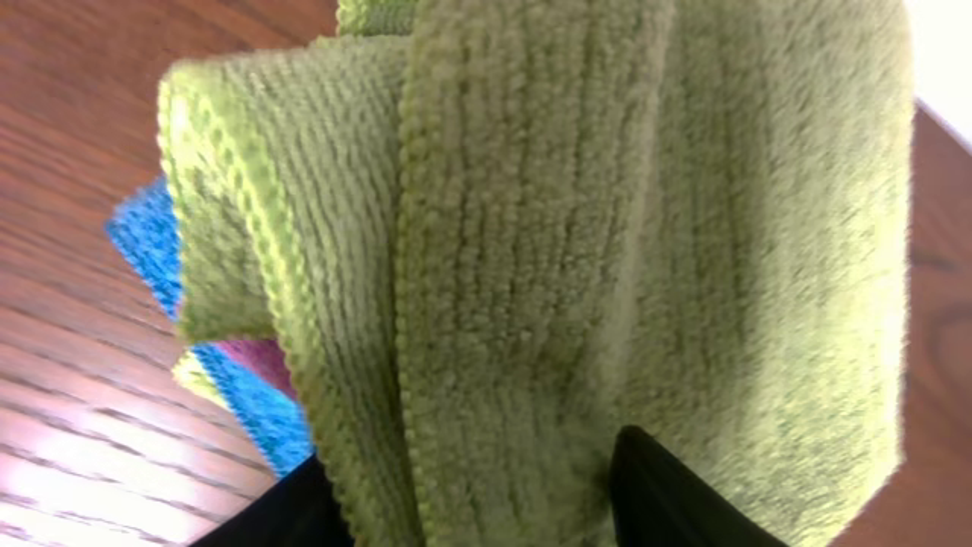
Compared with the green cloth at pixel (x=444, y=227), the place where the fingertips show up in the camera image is lower.
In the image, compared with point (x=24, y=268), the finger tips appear lower.
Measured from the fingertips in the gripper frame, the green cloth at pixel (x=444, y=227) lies 0.5 centimeters left, 4.7 centimeters up and 0.5 centimeters back.
